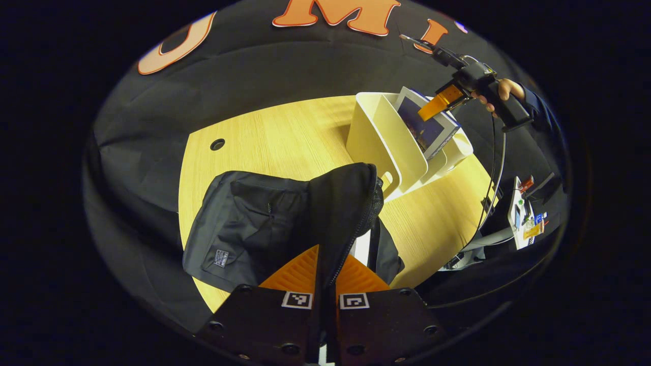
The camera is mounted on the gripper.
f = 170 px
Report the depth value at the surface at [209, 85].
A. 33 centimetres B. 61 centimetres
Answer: A.
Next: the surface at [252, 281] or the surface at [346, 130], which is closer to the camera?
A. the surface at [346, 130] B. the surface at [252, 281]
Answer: B.
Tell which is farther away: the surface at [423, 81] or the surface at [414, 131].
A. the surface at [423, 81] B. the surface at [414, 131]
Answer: A.
